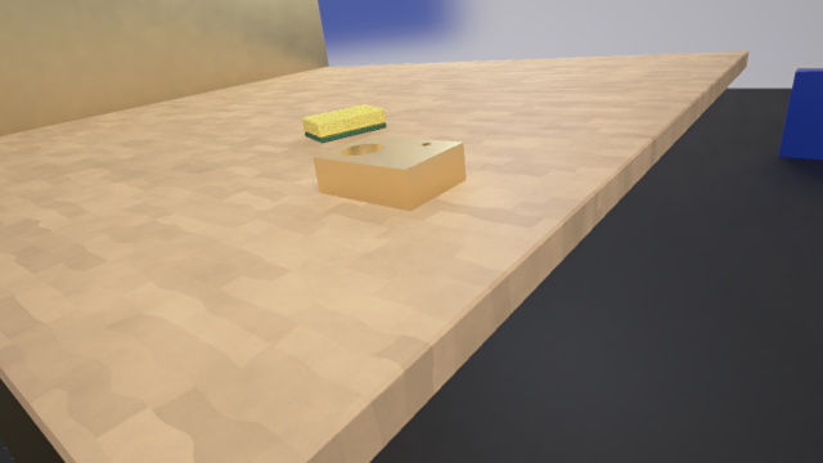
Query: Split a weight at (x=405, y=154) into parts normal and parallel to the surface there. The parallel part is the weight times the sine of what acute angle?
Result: 0 deg
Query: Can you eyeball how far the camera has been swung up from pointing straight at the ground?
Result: 66 deg
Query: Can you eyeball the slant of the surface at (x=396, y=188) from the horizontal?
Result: 90 deg
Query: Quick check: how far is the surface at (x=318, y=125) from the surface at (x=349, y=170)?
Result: 22 cm
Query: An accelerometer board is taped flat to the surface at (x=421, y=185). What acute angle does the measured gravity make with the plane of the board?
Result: 0 deg
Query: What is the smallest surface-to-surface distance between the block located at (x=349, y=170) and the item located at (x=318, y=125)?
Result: 15 cm
